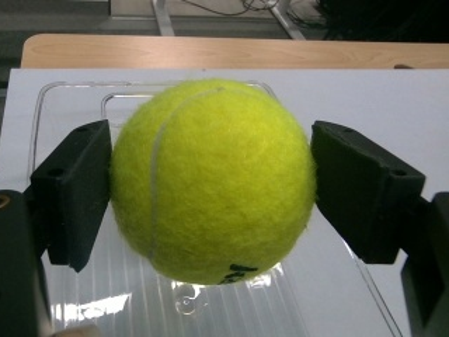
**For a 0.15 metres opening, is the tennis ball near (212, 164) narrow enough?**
yes

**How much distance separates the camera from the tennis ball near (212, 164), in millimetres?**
It's roughly 81 millimetres from the lens.

